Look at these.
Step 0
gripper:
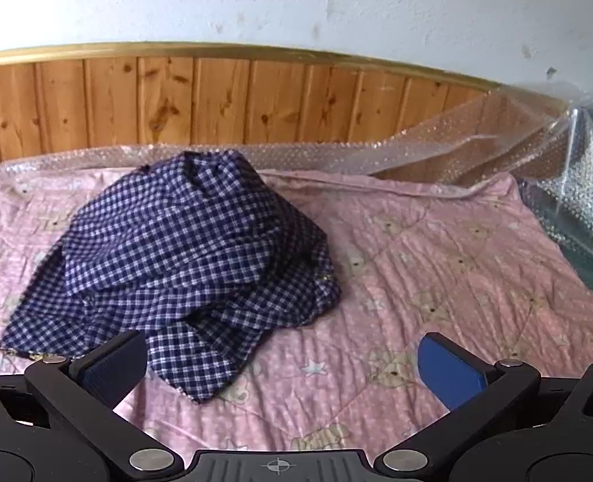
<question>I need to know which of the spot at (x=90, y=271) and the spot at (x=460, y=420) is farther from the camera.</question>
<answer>spot at (x=90, y=271)</answer>
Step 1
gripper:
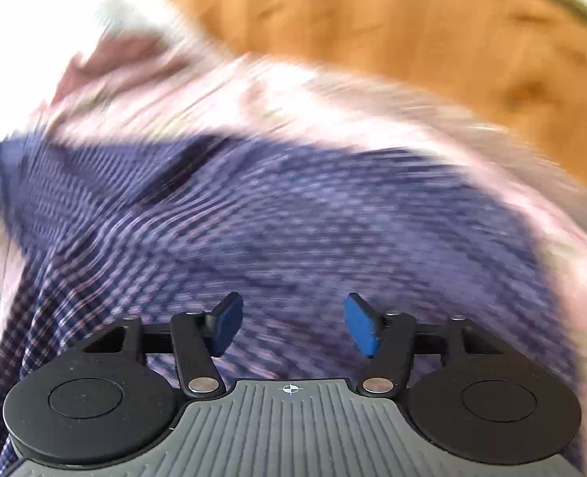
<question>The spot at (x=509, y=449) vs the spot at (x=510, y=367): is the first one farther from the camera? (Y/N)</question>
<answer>N</answer>
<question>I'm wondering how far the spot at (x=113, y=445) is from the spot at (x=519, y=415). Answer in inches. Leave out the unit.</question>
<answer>3</answer>
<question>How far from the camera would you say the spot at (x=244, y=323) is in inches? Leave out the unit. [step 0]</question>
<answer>18</answer>
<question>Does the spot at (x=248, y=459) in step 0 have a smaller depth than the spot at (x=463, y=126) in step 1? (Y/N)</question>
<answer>Y</answer>
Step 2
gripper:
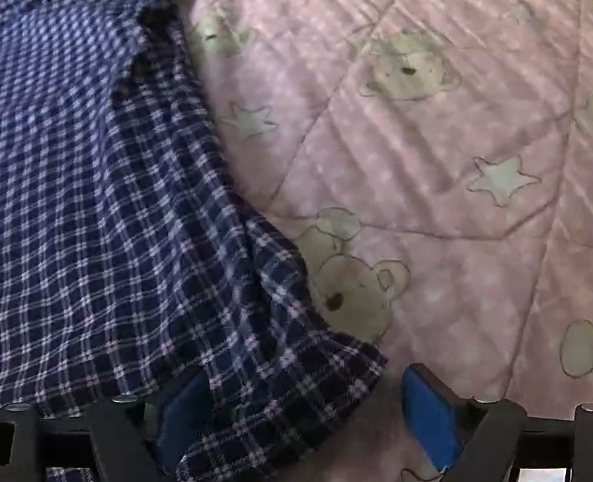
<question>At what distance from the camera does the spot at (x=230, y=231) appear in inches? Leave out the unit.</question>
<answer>7</answer>
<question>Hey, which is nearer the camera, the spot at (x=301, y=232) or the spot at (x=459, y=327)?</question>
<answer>spot at (x=459, y=327)</answer>
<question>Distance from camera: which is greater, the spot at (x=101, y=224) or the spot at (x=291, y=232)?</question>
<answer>spot at (x=101, y=224)</answer>
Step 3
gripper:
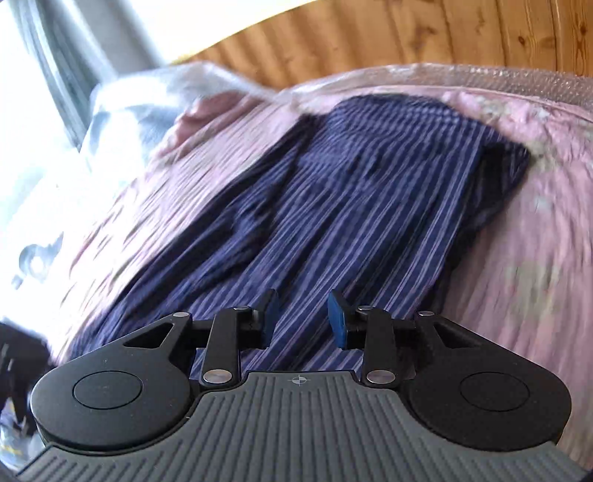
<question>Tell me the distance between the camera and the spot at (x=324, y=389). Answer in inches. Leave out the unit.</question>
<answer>2</answer>
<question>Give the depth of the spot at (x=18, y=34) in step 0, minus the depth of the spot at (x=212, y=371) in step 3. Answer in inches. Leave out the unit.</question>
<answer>18</answer>
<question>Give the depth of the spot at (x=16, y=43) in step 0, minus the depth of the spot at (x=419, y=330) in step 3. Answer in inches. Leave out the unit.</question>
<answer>18</answer>
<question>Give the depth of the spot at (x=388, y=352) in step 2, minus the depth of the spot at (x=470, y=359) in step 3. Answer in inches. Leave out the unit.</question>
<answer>4</answer>
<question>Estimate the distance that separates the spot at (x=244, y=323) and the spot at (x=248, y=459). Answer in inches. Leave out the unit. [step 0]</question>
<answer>16</answer>
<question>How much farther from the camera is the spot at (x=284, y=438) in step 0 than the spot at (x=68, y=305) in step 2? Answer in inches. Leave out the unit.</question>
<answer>7</answer>
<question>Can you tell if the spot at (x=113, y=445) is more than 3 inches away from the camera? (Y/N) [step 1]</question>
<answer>N</answer>
